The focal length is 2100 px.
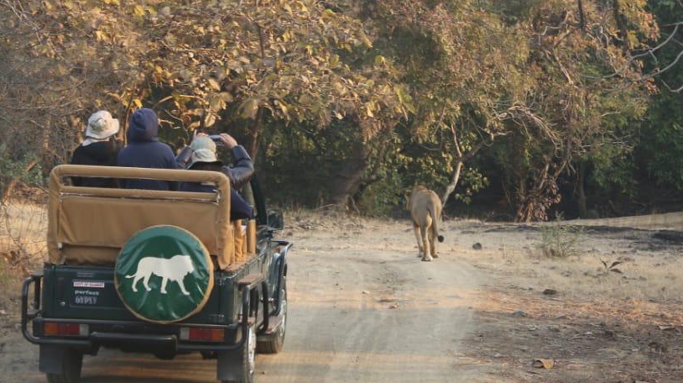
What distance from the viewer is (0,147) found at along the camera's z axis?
68.4 ft

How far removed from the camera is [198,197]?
14810 mm

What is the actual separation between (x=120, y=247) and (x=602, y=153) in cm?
4420

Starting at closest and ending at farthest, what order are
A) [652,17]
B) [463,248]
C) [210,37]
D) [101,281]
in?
[101,281] → [210,37] → [463,248] → [652,17]

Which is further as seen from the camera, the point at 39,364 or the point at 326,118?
the point at 326,118

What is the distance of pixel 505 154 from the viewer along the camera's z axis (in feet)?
198

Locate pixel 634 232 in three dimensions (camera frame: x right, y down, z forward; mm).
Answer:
(6438, 893, 46197)

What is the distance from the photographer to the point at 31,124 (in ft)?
69.0

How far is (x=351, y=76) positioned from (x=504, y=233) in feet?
35.5

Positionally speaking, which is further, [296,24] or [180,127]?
[180,127]

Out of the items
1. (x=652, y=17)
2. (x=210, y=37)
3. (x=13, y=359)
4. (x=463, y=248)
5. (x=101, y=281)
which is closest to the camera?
(x=101, y=281)

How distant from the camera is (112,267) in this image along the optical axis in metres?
14.8

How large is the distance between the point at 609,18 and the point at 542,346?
2816 cm

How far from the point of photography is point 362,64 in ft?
153

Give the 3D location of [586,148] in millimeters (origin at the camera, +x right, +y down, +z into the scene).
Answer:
(6456, -1137, 55320)

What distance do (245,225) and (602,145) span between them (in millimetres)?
41104

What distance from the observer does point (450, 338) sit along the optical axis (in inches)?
807

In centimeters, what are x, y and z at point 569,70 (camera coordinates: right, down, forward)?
(547, -291, 5048)

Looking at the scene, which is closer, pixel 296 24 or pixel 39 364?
pixel 39 364

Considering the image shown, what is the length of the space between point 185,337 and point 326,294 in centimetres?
1129

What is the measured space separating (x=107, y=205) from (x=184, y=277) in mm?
933

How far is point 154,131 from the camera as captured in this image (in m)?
15.9

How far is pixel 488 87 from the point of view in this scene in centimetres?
4896
